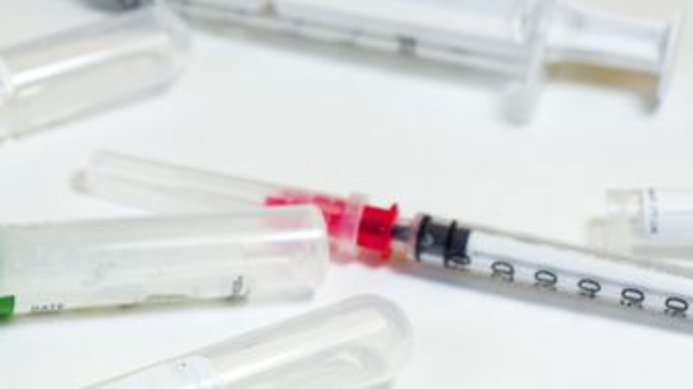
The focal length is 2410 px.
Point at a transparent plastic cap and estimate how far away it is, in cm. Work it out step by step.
Location: (218, 193)
Endpoints: (83, 173), (394, 213)
Span in pixels = √((394 - 83)² + (213 - 173)²) = 314 px
Physical span ≈ 4.4 cm
Distance = focal length · physical span / span in pixels = 2410 · 4.4 / 314 = 33.8 cm
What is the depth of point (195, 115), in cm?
36.0
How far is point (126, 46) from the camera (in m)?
0.363
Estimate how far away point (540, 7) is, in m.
0.362
